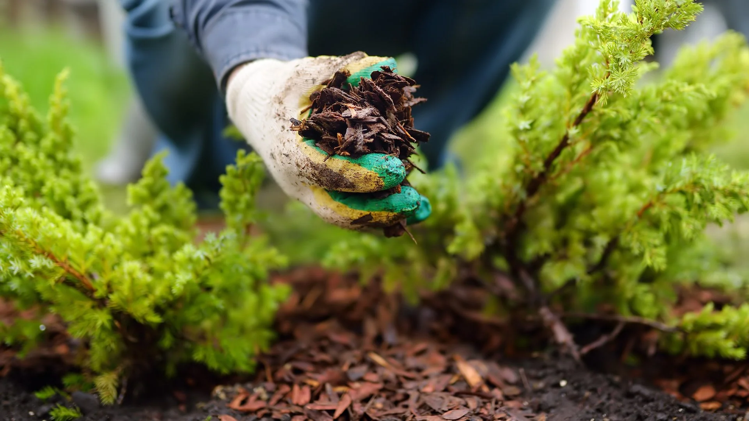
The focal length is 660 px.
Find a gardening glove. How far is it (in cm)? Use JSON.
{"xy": [301, 156], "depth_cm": 48.4}
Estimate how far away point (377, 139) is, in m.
0.467
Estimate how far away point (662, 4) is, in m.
0.449
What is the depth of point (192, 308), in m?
0.556
